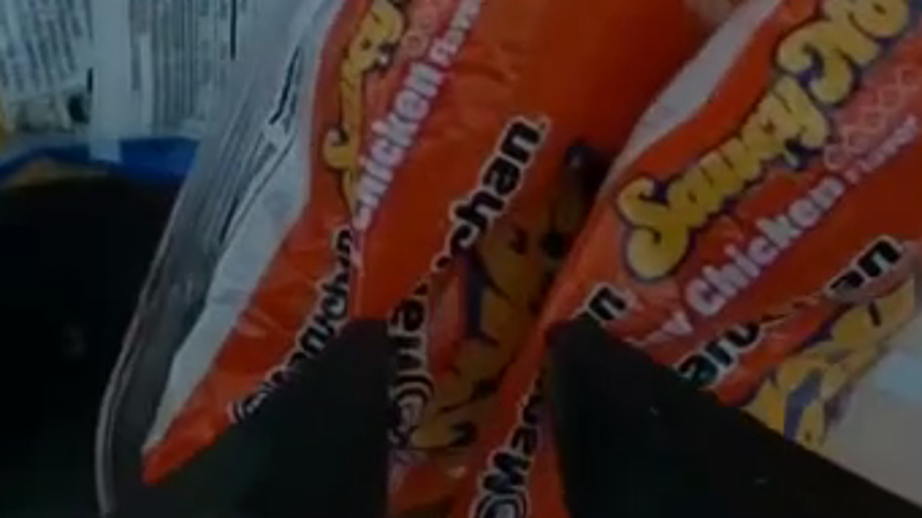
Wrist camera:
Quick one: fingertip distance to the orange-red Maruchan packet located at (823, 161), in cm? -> 4.7 cm
